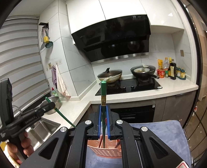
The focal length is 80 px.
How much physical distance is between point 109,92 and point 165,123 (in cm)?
66.5

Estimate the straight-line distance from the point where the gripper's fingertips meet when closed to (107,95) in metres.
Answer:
0.741

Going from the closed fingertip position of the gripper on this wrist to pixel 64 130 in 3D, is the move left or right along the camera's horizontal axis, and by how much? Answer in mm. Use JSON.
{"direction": "left", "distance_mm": 39}

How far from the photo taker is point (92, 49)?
1016 millimetres

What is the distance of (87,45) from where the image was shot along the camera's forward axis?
881mm

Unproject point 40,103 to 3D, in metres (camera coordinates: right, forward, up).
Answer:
(-0.869, 0.824, -0.232)

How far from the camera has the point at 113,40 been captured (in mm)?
842

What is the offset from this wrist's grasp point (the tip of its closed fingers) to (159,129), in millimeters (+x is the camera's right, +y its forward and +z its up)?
(337, 217, -221)

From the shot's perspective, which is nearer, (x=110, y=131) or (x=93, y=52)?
(x=110, y=131)

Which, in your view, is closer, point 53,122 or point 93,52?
point 53,122

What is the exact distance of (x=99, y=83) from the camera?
4.316 feet

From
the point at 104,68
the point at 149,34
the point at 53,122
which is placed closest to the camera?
the point at 53,122

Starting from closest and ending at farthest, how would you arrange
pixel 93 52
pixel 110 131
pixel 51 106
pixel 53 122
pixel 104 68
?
pixel 110 131
pixel 51 106
pixel 53 122
pixel 93 52
pixel 104 68

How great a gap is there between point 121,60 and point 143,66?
0.433 meters

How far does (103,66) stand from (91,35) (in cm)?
57.9

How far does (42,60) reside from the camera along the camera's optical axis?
83.5cm

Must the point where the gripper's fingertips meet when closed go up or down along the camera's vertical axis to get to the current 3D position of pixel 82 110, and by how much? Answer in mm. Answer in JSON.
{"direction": "down", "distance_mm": 178}

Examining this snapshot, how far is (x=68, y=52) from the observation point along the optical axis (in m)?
0.775

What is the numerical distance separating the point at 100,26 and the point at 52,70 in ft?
2.429

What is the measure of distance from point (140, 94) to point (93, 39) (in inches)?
31.08

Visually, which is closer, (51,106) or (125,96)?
(51,106)

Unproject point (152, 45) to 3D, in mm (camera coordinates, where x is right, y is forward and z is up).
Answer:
(734, 924, 618)

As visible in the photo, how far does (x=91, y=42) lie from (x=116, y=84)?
622 mm

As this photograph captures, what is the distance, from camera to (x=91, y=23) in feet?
2.211

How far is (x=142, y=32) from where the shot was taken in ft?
2.126

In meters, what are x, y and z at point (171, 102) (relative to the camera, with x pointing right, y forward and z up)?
(0.712, 0.610, -0.168)

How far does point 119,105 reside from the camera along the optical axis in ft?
2.560
